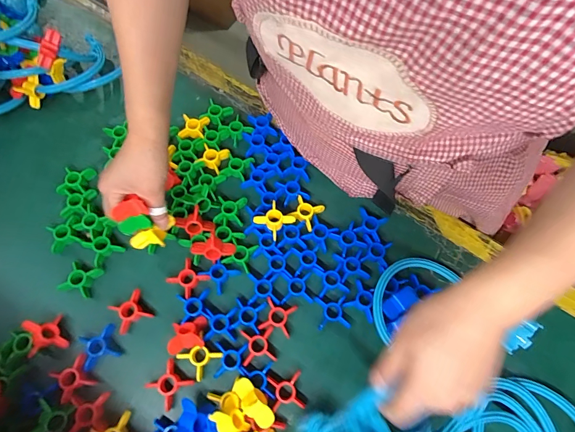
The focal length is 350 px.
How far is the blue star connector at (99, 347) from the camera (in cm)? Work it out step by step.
Edge pixels: (83, 368), (123, 349)
Actual span ≈ 5.3 cm
Apparent span = √((123 - 83)² + (368 - 349)²) = 44 px
Distance from the camera = focal length · actual span / apparent span = 350 · 5.3 / 44 = 42.2 cm
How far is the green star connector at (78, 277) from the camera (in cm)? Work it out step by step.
Edge pixels: (58, 285), (91, 295)
Actual span ≈ 4.4 cm
Apparent span = √((91 - 58)² + (295 - 285)²) = 34 px
Distance from the camera = focal length · actual span / apparent span = 350 · 4.4 / 34 = 45.3 cm
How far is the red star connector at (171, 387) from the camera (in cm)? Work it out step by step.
Edge pixels: (194, 380), (165, 411)
Actual span ≈ 5.0 cm
Apparent span = √((194 - 165)² + (411 - 380)²) = 42 px
Distance from the camera = focal length · actual span / apparent span = 350 · 5.0 / 42 = 41.7 cm
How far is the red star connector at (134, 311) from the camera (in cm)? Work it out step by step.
Edge pixels: (119, 334), (153, 313)
Actual span ≈ 4.9 cm
Apparent span = √((153 - 119)² + (334 - 313)²) = 40 px
Distance from the camera = focal length · actual span / apparent span = 350 · 4.9 / 40 = 42.9 cm
